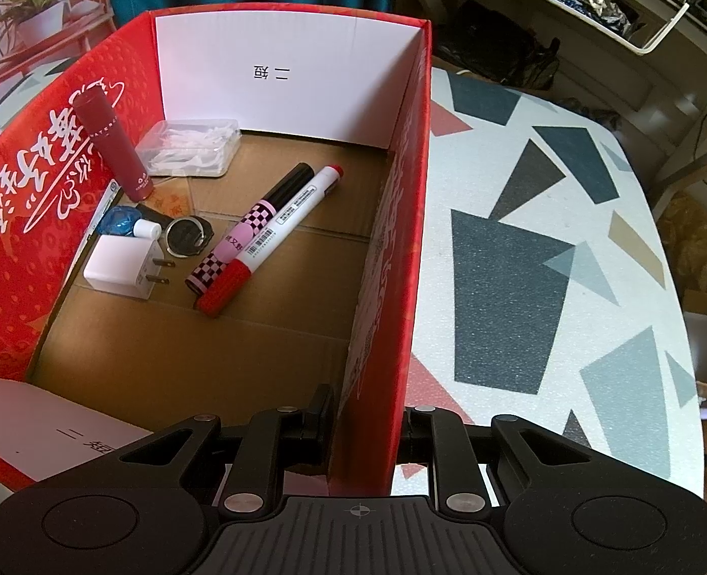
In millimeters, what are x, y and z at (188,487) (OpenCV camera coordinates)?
(-32, 39, 61)

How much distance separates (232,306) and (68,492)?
0.603ft

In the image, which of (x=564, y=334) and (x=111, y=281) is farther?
(x=564, y=334)

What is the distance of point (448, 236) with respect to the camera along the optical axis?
281mm

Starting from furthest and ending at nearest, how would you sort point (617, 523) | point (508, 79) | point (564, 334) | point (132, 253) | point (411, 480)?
point (508, 79) > point (564, 334) > point (132, 253) > point (411, 480) > point (617, 523)

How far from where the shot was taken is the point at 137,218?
0.24m

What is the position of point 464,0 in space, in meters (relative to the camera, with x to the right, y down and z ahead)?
(0.291, -0.766, 0.754)

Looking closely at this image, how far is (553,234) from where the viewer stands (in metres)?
0.30

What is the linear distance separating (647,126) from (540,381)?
98.9 cm

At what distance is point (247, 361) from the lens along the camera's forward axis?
0.695 feet

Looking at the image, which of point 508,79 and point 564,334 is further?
point 508,79

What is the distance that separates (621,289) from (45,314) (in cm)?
45.5

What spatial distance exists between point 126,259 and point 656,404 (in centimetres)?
41.2

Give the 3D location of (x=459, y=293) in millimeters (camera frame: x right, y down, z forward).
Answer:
(73, 4, 256)

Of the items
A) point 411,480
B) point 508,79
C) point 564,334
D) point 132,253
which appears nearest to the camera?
point 411,480

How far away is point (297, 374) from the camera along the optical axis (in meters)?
0.21

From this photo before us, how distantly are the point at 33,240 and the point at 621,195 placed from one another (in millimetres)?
542

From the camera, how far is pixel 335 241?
25.9 cm

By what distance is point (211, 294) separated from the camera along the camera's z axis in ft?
0.71

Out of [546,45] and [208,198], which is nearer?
[208,198]

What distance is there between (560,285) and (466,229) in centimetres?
8.9

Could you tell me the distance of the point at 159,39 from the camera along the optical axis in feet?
0.76

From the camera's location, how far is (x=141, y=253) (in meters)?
0.22
